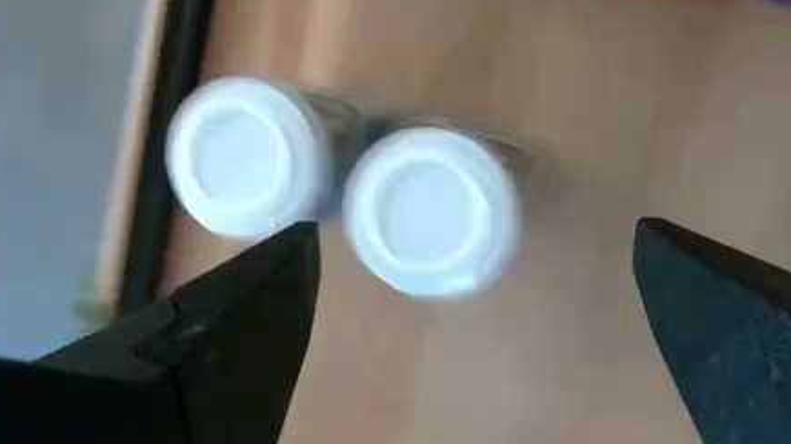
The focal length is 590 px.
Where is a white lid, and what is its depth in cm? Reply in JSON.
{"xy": [433, 197], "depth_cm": 15.2}
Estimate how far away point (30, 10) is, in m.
1.267
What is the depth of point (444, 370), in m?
0.265
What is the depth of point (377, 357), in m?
0.271
